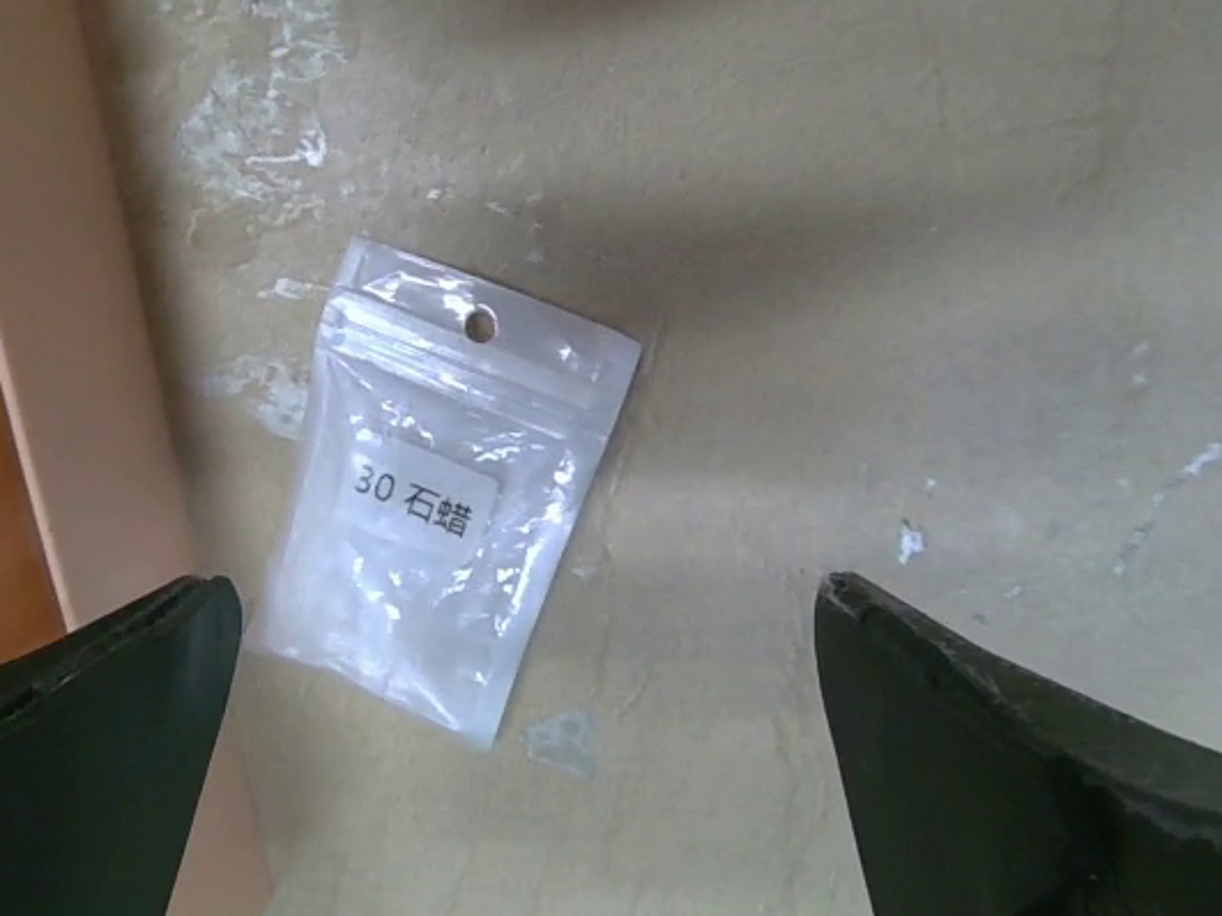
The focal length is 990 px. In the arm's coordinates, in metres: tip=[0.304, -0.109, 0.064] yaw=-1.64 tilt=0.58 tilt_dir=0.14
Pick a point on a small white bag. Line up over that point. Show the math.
Small white bag: pixel (468, 385)
Going straight down, the gripper lands at: (564, 501)
Error right in the image ~ -0.019 m
Error up in the image ~ 0.022 m
Image right, in the arm's axes = (cos(yaw), sin(yaw)) = (cos(-1.64), sin(-1.64)) = (-0.069, -0.998)
Image up, in the arm's axes = (-sin(yaw), cos(yaw)) = (0.998, -0.069)
Move = error right * image right + error up * image up = -0.019 * (-0.069, -0.998) + 0.022 * (0.998, -0.069) = (0.023, 0.017) m
Goal = tip + move = (0.304, -0.109) + (0.023, 0.017) = (0.327, -0.092) m
Distance to move = sqrt(0.023**2 + 0.017**2) = 0.029 m
Lined up already (within 0.02 m)? 0.029 >= 0.02, so no
